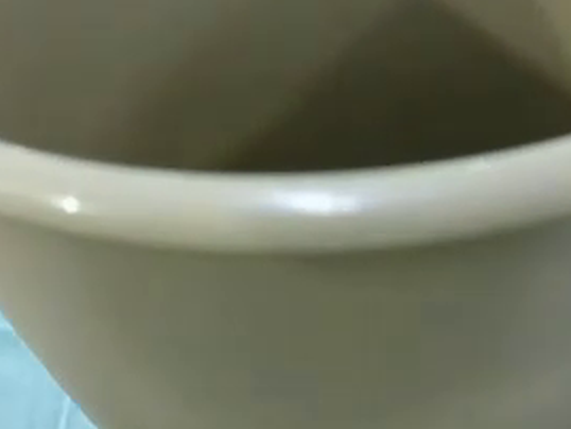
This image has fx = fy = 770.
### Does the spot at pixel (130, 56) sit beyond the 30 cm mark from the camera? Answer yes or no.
no

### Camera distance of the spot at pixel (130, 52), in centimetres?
11.0 cm

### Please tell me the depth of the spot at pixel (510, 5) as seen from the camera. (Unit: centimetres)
11.0 cm

